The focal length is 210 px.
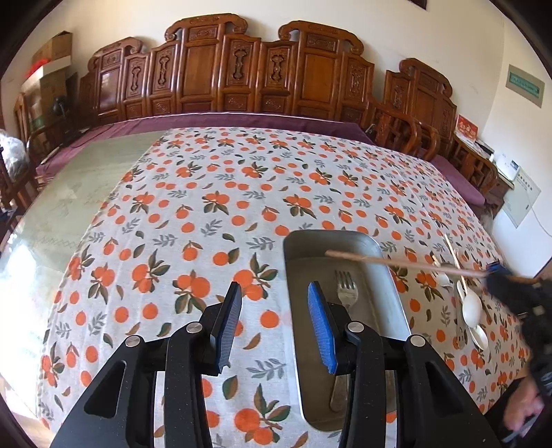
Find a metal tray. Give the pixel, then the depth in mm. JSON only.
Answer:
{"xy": [304, 248], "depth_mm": 263}

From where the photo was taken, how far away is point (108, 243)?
25.6cm

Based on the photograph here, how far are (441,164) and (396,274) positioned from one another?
120.0 cm

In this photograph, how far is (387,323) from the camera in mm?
203

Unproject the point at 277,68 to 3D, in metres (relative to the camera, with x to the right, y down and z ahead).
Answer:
(0.013, -0.961, 0.947)

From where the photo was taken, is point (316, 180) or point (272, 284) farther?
point (316, 180)

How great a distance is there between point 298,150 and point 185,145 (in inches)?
11.64

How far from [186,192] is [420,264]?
428mm

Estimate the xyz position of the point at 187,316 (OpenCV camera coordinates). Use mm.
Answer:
(-98, 92, 209)

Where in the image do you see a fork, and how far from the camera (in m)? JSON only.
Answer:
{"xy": [346, 293], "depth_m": 0.228}

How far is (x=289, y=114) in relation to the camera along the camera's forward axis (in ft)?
3.665

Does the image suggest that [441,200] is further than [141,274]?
Yes

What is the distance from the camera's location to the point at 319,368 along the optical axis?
7.28 inches

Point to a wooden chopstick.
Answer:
[396,261]

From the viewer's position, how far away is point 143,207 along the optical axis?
0.315 metres

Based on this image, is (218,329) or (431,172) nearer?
(218,329)

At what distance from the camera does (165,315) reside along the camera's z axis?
0.675 ft

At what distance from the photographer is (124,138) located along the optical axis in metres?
0.524

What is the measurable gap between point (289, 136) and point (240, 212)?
1.187ft

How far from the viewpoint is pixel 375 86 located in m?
1.019
